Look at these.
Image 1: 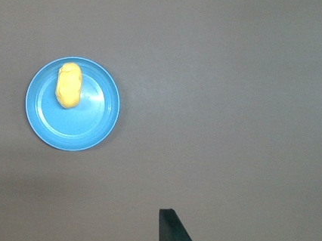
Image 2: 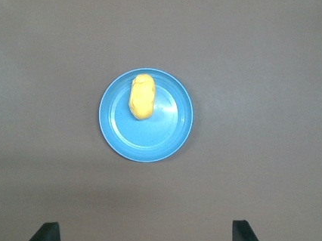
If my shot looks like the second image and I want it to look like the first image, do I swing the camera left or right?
Right.

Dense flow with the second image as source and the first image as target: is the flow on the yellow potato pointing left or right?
Left.

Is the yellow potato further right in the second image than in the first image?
Yes.

